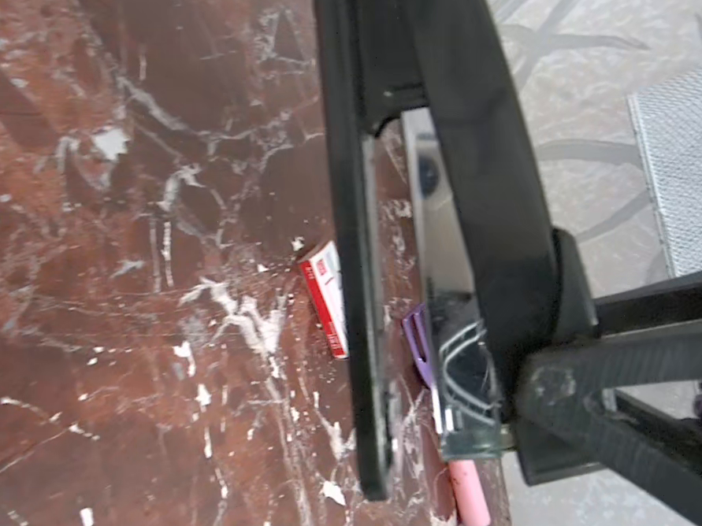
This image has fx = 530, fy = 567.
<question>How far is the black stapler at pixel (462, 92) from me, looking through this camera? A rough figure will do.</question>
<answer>14cm.</answer>
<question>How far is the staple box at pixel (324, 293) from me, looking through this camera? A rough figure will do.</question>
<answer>37cm.</answer>
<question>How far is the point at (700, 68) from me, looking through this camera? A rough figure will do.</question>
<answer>70cm.</answer>
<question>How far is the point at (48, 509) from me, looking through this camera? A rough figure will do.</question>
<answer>17cm.</answer>
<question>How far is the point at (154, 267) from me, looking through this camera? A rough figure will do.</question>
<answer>25cm.</answer>
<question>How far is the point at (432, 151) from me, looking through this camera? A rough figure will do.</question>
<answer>15cm.</answer>
